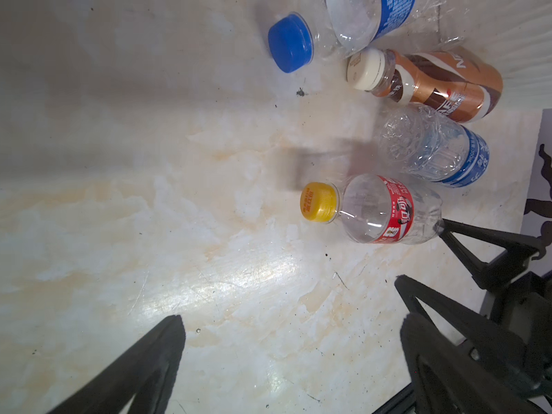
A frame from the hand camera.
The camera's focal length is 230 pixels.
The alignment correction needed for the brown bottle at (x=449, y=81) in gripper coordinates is 0.149 m right and 0.081 m up.
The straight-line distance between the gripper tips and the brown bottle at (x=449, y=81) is 0.241 m.
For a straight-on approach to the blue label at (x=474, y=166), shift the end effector 0.194 m right and 0.007 m up.
